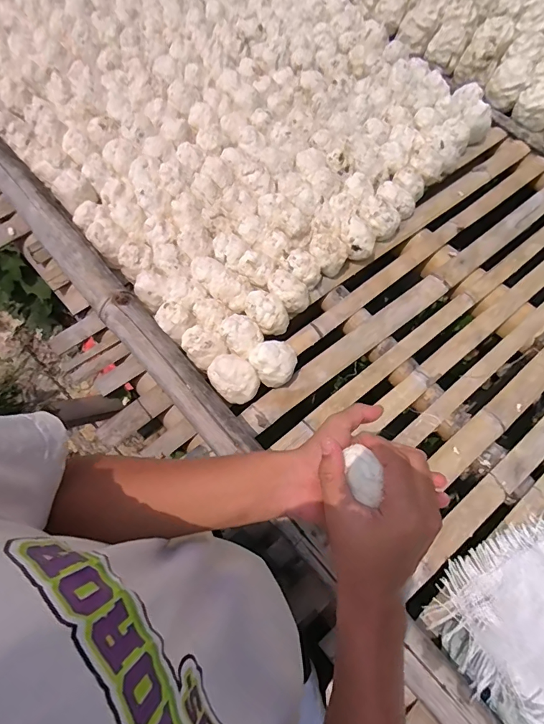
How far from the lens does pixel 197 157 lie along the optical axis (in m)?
0.798

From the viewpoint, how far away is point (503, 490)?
2.057 ft

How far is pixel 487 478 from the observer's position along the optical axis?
0.632 meters

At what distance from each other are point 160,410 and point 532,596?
0.587 metres

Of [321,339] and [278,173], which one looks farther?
[278,173]

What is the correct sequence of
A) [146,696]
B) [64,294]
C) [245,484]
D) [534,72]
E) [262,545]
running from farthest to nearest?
[534,72] > [64,294] > [262,545] > [245,484] > [146,696]

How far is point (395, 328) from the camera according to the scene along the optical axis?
73.5 cm

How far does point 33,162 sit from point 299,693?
3.043 feet

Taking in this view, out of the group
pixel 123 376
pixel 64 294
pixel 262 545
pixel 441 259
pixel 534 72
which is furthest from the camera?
pixel 534 72

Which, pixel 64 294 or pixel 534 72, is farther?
pixel 534 72

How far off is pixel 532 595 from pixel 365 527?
1.307 feet

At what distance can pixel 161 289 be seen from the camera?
26.74 inches

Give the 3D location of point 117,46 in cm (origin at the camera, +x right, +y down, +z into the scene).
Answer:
(-34.0, -69.4, 90.1)

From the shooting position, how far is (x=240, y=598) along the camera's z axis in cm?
33.5

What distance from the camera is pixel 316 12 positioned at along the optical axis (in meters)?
0.987

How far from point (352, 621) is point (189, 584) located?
13.5cm

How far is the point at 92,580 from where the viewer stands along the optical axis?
0.210m

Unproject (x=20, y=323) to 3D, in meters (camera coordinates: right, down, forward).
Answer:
(-0.953, -0.146, 1.556)

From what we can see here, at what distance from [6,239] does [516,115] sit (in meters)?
1.126

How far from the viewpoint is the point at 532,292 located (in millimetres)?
780

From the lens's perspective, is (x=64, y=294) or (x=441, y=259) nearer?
(x=64, y=294)

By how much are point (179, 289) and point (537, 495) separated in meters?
0.649

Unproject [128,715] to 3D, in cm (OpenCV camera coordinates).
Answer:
(-6.0, 14.8, 17.2)
